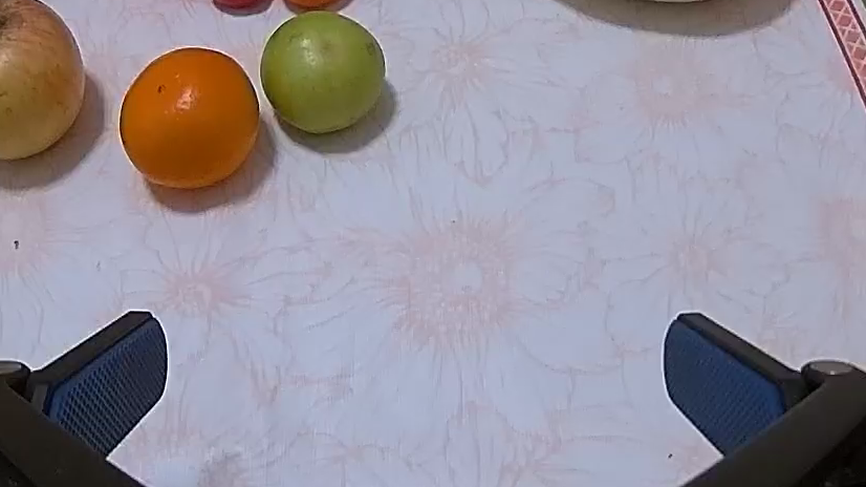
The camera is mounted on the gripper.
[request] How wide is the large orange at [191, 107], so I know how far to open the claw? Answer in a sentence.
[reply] The large orange at [191, 107] is approximately 5.8 cm in width.
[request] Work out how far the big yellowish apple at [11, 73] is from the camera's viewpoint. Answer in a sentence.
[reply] From the look of it, the big yellowish apple at [11, 73] is 29.4 cm from the camera.
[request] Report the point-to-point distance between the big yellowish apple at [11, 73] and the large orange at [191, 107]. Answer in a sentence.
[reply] The distance separating the big yellowish apple at [11, 73] and the large orange at [191, 107] is roughly 8.1 cm.
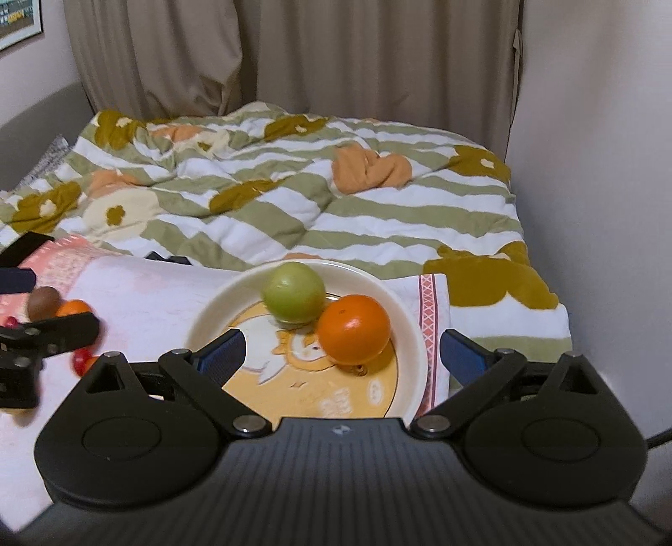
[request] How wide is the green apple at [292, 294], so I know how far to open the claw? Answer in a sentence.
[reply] The green apple at [292, 294] is approximately 5.4 cm in width.
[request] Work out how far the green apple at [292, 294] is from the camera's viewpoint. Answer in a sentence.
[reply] From the look of it, the green apple at [292, 294] is 25.8 cm from the camera.
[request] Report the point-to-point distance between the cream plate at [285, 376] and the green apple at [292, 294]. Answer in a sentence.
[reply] The distance separating the cream plate at [285, 376] and the green apple at [292, 294] is roughly 7.0 cm.
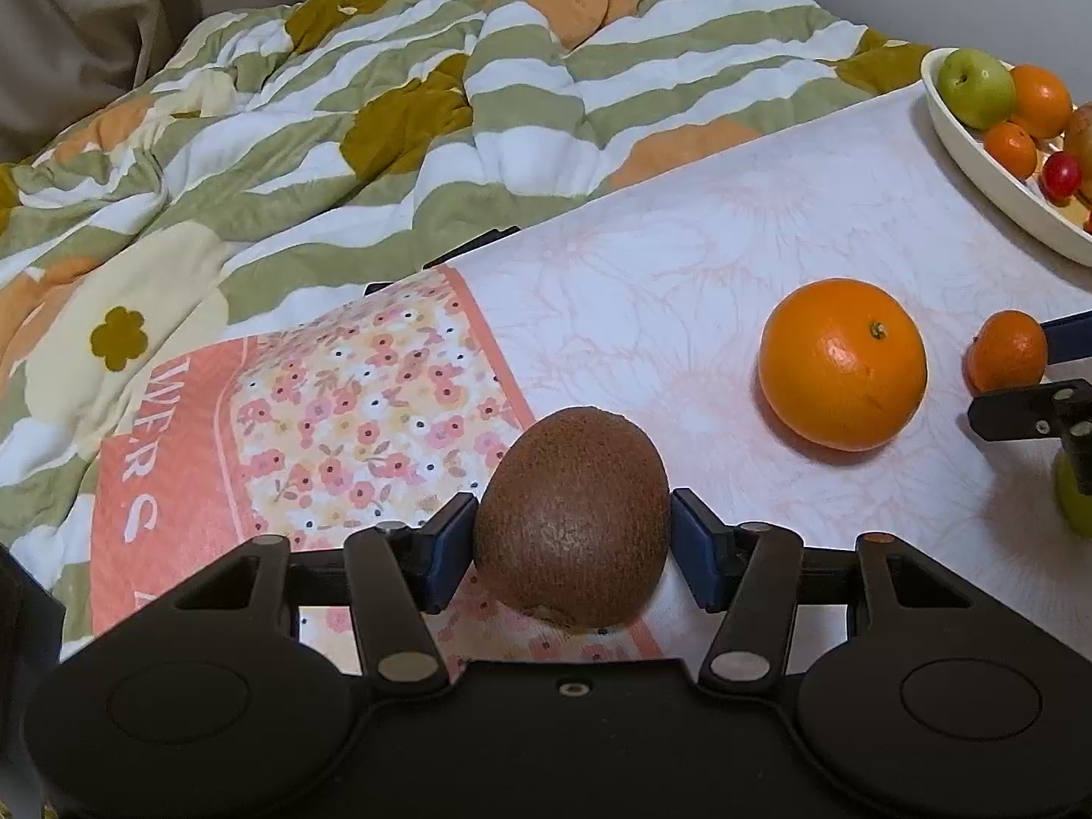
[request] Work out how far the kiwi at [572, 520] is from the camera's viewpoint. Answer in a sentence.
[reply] From the look of it, the kiwi at [572, 520] is 13.1 cm from the camera.
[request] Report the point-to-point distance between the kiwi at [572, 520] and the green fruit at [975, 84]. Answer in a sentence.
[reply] The distance separating the kiwi at [572, 520] and the green fruit at [975, 84] is roughly 33.7 cm.
